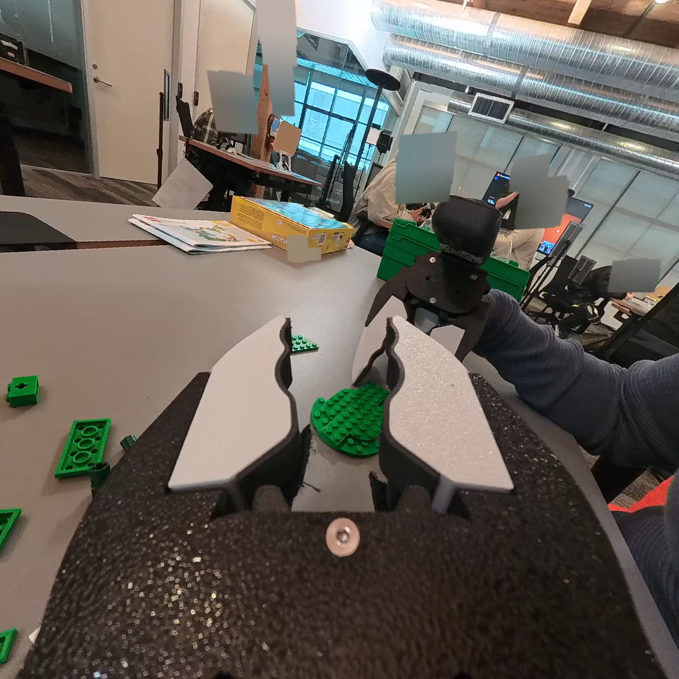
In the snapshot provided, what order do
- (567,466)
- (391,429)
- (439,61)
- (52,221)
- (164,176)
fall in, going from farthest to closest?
(439,61)
(164,176)
(52,221)
(567,466)
(391,429)

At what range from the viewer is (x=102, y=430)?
0.509ft

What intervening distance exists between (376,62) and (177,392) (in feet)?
20.294

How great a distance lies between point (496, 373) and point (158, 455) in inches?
17.13

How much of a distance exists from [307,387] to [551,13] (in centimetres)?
598.5

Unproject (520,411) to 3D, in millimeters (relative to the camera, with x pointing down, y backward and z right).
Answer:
(86, -338, 214)

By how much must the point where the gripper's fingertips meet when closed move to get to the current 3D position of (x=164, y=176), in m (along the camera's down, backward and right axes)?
(-2.179, -3.685, -2.346)

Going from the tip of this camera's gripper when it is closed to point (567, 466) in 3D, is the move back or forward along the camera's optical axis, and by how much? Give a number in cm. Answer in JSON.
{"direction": "forward", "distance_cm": 13.2}

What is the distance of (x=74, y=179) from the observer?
2.855 metres

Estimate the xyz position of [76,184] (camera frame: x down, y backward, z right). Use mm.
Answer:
(-1520, -2786, -2572)

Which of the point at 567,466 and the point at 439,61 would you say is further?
the point at 439,61

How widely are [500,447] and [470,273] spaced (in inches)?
9.00

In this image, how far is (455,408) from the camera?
0.261 feet

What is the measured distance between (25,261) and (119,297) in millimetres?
95

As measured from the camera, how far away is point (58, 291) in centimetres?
24.7

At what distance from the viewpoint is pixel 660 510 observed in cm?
25.8

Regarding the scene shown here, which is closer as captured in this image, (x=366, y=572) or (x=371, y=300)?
(x=366, y=572)

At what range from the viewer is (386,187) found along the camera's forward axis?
6.218 feet

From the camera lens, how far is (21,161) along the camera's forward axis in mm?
2717

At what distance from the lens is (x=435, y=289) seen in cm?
26.6

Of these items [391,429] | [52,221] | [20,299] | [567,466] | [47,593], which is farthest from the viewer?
[52,221]

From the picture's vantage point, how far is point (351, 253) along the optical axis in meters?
0.793

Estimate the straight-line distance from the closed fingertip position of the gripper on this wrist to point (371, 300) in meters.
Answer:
0.372

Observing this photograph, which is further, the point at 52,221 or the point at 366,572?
the point at 52,221

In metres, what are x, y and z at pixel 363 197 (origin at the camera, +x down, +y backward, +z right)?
(-1.009, -2.020, 0.172)

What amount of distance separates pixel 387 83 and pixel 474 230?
395.1 centimetres

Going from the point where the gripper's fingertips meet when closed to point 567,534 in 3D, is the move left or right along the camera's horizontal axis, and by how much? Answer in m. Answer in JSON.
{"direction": "right", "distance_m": 0.043}
